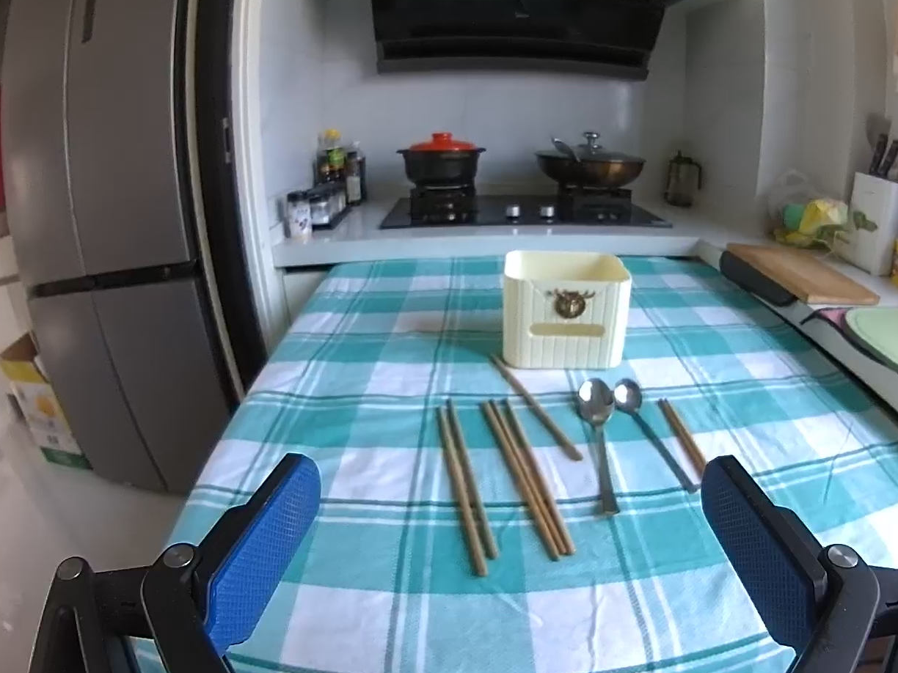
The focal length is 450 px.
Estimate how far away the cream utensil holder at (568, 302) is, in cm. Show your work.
Physical span ≈ 15.9 cm
Opposite edges: (502, 309), (627, 311)
Span in the image = √((627 − 502)² + (311 − 309)²) = 125 px
Depth = focal length × physical span / span in the image = 450 × 15.9 / 125 = 57.2 cm
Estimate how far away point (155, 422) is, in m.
1.036
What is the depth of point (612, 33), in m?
1.177
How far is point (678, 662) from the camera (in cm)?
23.6
